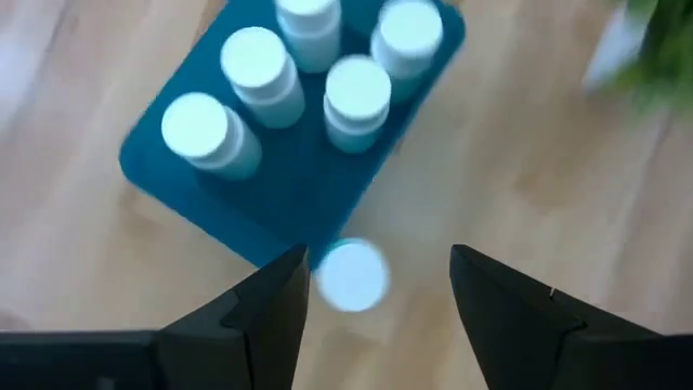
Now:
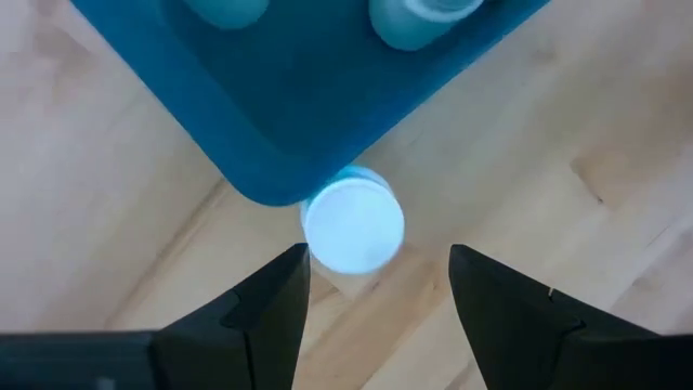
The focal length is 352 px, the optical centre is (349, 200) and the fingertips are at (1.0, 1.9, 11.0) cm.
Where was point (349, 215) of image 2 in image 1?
[350, 269]
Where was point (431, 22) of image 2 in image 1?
[361, 136]
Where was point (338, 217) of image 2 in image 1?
[344, 272]
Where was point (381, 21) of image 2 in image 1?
[338, 142]
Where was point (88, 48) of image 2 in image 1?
[156, 220]
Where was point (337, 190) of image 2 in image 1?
[337, 255]
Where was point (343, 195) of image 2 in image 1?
[342, 255]
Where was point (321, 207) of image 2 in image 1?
[331, 269]
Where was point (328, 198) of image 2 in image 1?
[333, 262]
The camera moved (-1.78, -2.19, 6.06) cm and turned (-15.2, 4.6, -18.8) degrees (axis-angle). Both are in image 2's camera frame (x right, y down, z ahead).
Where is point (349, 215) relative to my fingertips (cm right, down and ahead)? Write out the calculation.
Same point in image 1: (350, 269)
Lens distortion: small
With the camera's turn undone = (350, 269) rotated by (15.2, -4.6, 18.8) degrees = (315, 168)
Parallax in y = 168 - 215 = -47 px
Pixels from centre = 168 - 200 = -32 px
Depth = (focal length * move down - pixels from centre * move ahead) / parallax = (352 * (-2.19) - (-32) * 6.06) / (-47) = (-770.88 - (-193.92)) / (-47) = -576.96 / (-47) = 12.3 cm
Right of the camera = (x - centre x) * depth / focal length = (349 - 349) * 12.3 / 352 = 0.0 cm
Down from the camera = (y - centre y) * depth / focal length = (215 - 200) * 12.3 / 352 = 0.5 cm
From the fingertips = (right, down, depth) - fingertips = (0.0, 0.5, 12.3) - (1.0, 1.9, 11.0) = (-1.0, -1.4, 1.3) cm
Would closing now pinch that exact spot? no
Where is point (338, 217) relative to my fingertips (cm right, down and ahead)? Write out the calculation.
Same point in image 1: (344, 272)
Lens distortion: small
With the camera's turn undone = (344, 272) rotated by (15.2, -4.6, 18.8) degrees = (309, 169)
Parallax in y = 169 - 217 = -48 px
Pixels from centre = 169 - 200 = -31 px
Depth = (focal length * move down - pixels from centre * move ahead) / parallax = (352 * (-2.19) - (-31) * 6.06) / (-48) = (-770.88 - (-187.86)) / (-48) = -583.02 / (-48) = 12.1 cm
Right of the camera = (x - centre x) * depth / focal length = (338 - 349) * 12.1 / 352 = -0.4 cm
Down from the camera = (y - centre y) * depth / focal length = (217 - 200) * 12.1 / 352 = 0.6 cm
From the fingertips = (right, down, depth) - fingertips = (-0.4, 0.6, 12.1) - (1.0, 1.9, 11.0) = (-1.4, -1.3, 1.1) cm
Would closing now pinch that exact spot? no
